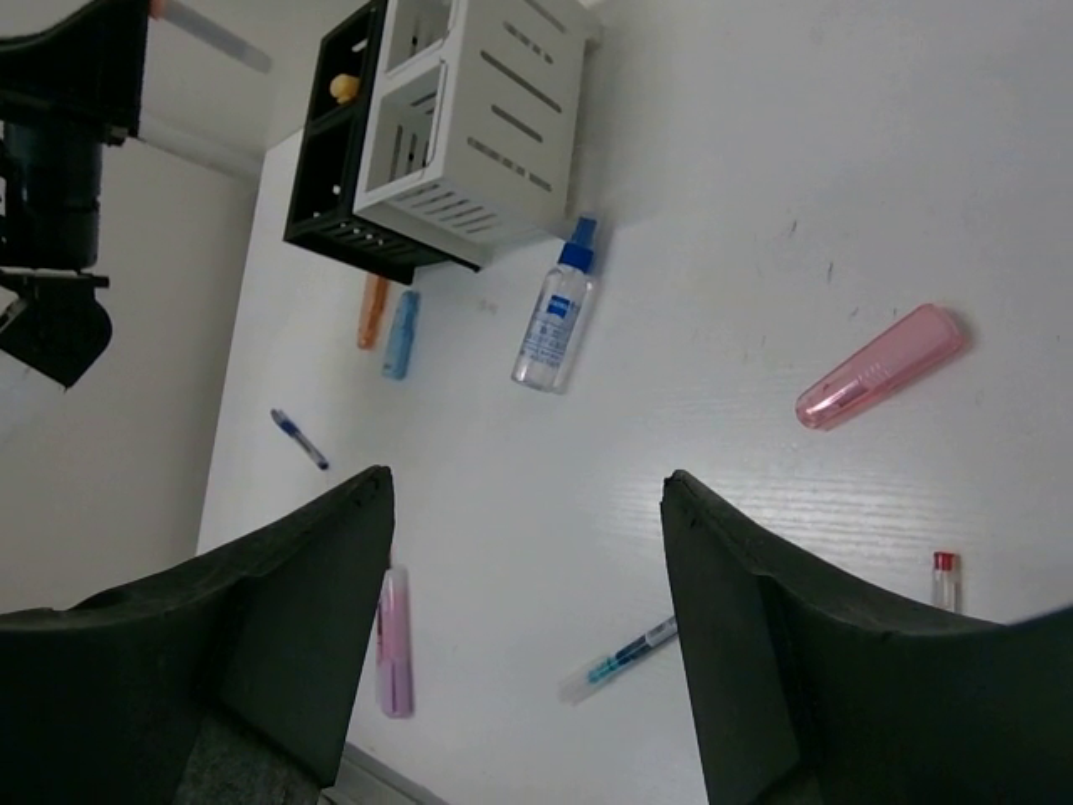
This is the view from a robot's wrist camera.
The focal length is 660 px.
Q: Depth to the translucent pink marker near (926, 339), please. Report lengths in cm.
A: 31.1 centimetres
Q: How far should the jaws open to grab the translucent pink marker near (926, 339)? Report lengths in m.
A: 0.026 metres
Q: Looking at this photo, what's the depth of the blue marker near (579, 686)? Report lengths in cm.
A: 42.4 centimetres
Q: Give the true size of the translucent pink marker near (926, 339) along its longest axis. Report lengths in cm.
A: 8.6 centimetres
